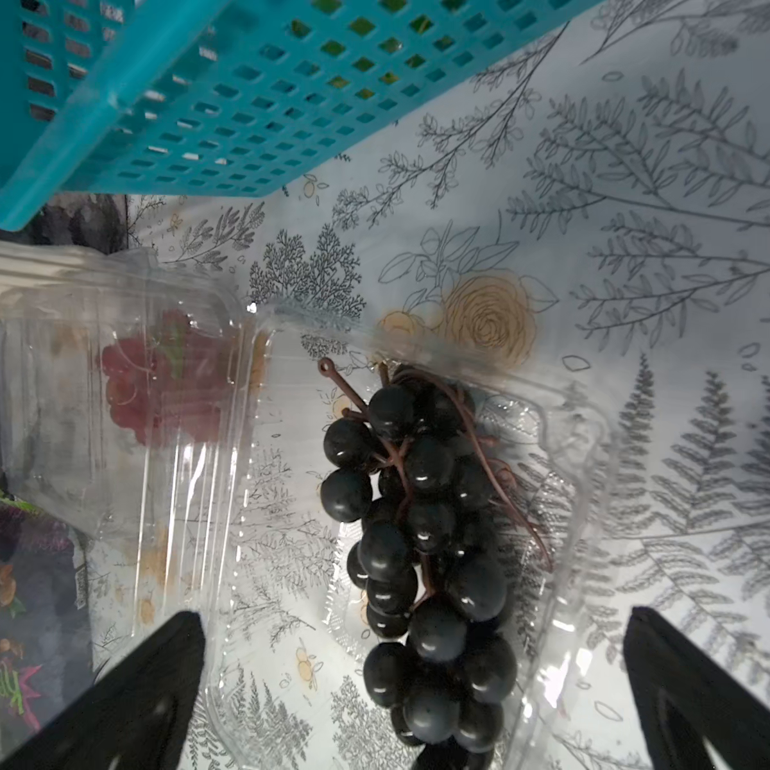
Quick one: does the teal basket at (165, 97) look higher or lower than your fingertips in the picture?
Higher
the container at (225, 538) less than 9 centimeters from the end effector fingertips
No
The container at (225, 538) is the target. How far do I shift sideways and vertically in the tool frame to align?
Left by 11.5 centimeters / down by 10.9 centimeters
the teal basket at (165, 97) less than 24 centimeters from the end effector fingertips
Yes
